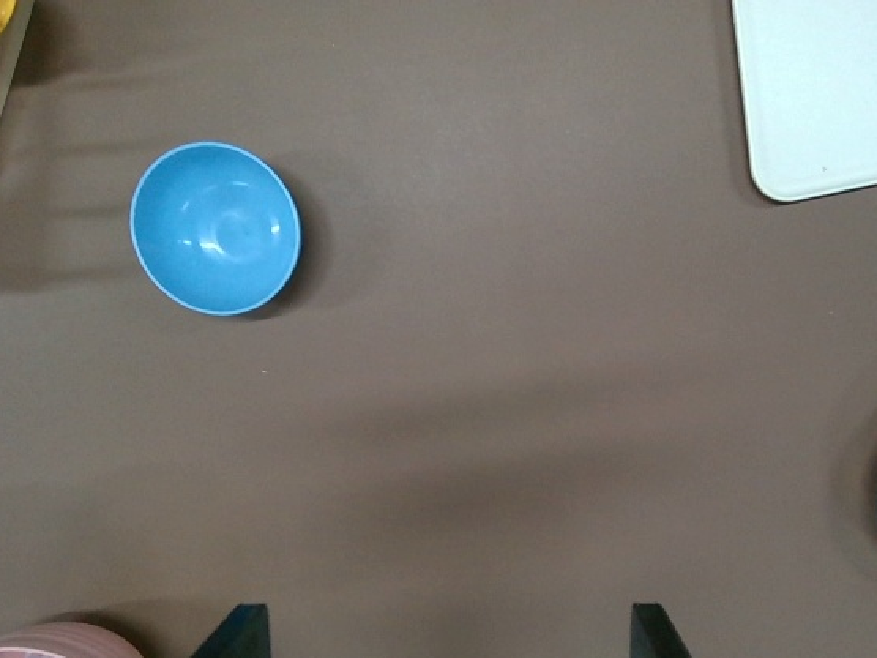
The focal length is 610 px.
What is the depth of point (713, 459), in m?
0.58
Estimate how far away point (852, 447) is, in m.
0.58
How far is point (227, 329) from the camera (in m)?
0.56
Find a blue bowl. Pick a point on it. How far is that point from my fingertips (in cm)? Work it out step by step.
Where the fingertips would meet: pixel (452, 616), depth ~ 16.4 cm
Blue bowl: pixel (213, 213), depth ~ 52.3 cm
Forward = object depth - fingertip depth = 52.3 - 16.4 = 35.9 cm
Right of the fingertips ~ -22.8 cm
Down from the fingertips ~ -21.0 cm
Distance = sqrt(forward**2 + right**2 + down**2) = sqrt(35.9**2 + (-22.8)**2 + (-21.0)**2) = 47.4 cm
